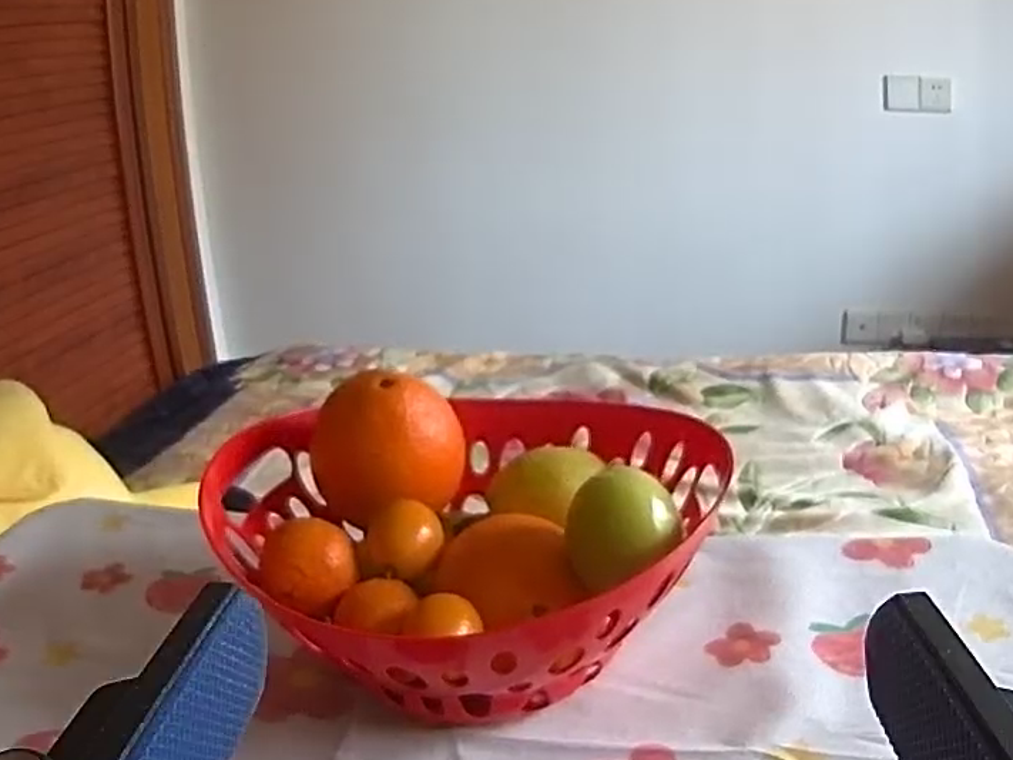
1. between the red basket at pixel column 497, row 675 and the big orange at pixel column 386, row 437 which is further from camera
The big orange
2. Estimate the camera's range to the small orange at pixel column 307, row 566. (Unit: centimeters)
Around 35 cm
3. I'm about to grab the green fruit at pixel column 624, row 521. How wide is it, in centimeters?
Around 5 cm
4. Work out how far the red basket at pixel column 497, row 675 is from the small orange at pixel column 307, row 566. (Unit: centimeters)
Around 10 cm
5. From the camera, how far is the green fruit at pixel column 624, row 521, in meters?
Around 0.34 m
